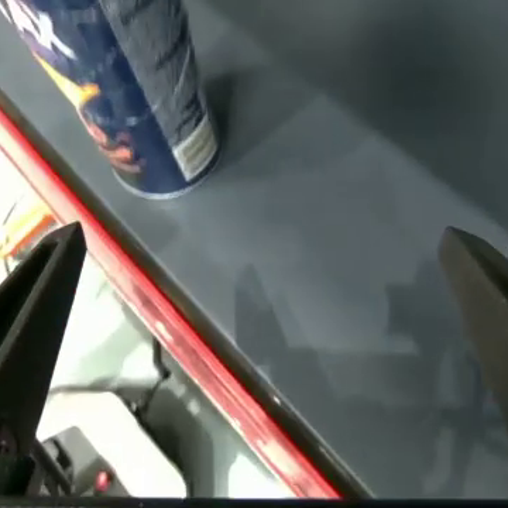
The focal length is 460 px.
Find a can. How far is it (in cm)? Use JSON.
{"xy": [110, 47], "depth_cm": 17.1}
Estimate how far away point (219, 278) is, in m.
0.254
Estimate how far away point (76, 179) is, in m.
0.287
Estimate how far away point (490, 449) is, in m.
0.210
